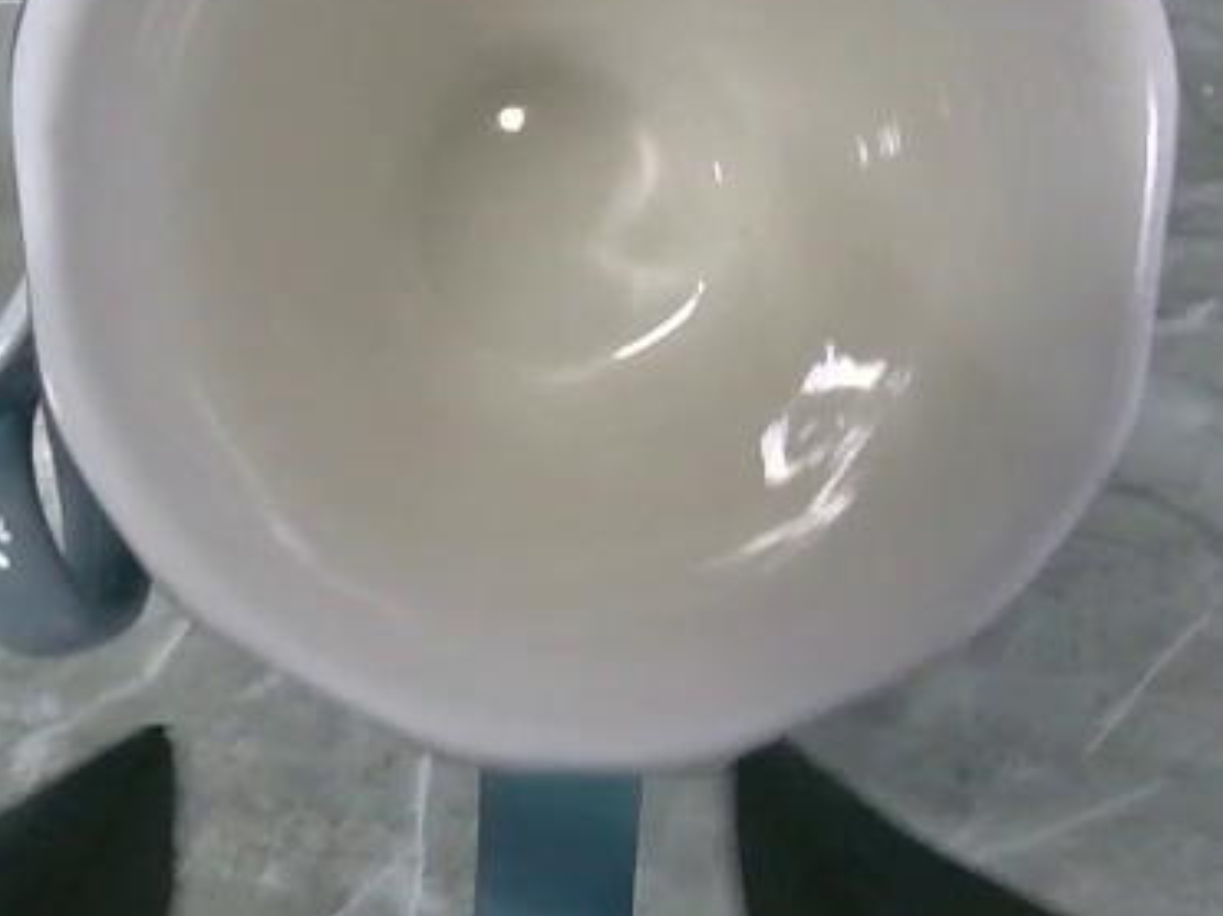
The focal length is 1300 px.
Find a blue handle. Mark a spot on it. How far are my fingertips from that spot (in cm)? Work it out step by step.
Where the fingertips would meet: pixel (453, 763), depth ~ 14.9 cm
Blue handle: pixel (552, 831), depth ~ 11.6 cm
Ahead = object depth - fingertip depth = 11.6 - 14.9 = -3.3 cm
Right of the fingertips ~ 1.0 cm
Down from the fingertips ~ 0.2 cm
Total distance = sqrt(ahead**2 + right**2 + down**2) = sqrt((-3.3)**2 + 1.0**2 + 0.2**2) = 3.5 cm
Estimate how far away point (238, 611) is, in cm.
10.1
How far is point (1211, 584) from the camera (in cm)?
21.2
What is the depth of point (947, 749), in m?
0.222
